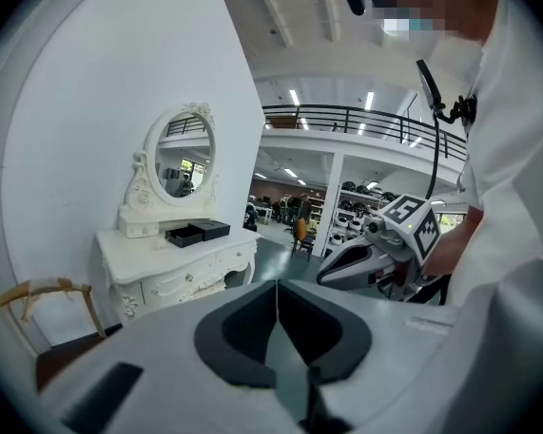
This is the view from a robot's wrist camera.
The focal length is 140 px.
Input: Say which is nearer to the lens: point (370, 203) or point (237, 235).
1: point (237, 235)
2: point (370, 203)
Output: 1
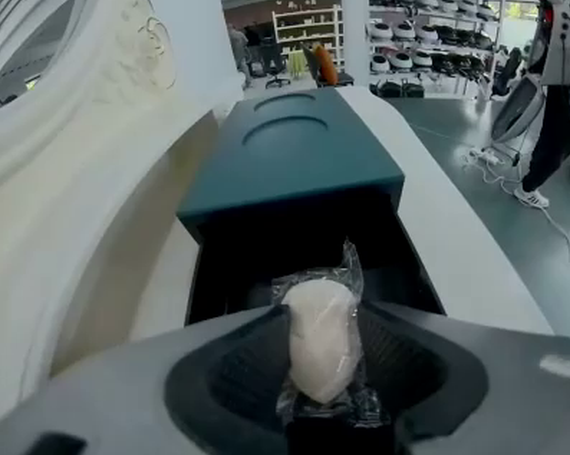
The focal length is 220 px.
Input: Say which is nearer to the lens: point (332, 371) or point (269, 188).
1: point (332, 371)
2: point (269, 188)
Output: 1
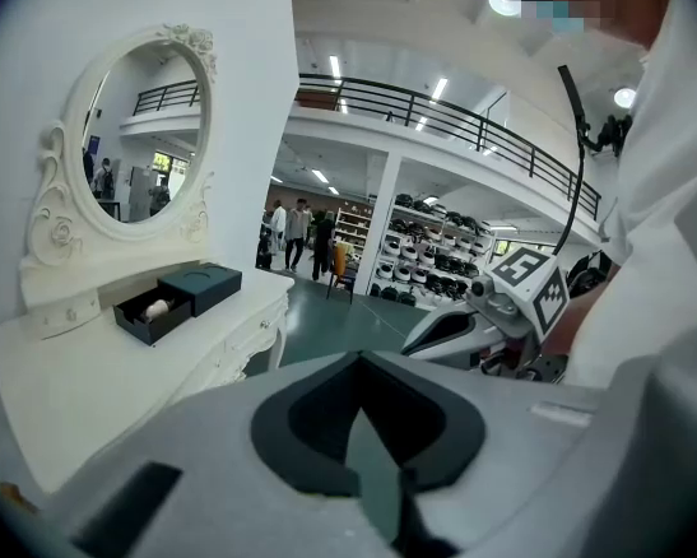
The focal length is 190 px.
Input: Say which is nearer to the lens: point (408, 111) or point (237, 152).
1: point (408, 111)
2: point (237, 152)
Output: 2
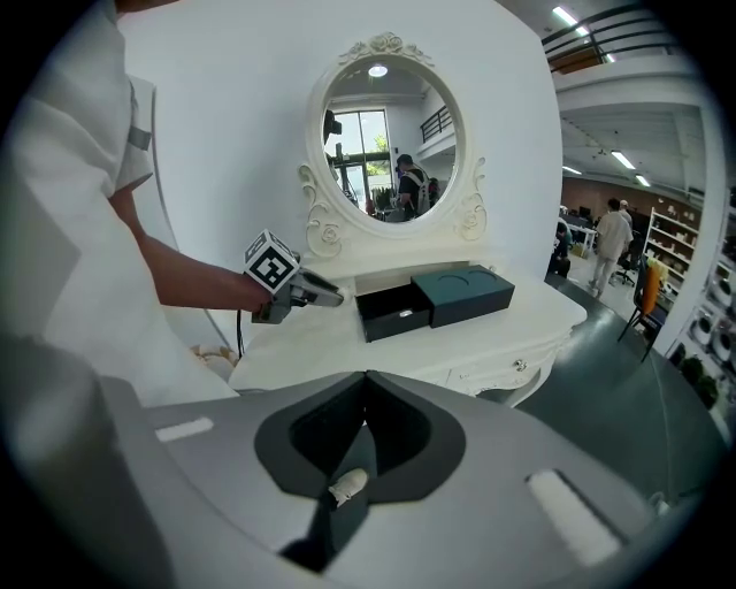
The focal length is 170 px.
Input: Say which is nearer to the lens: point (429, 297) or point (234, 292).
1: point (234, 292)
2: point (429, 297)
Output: 1
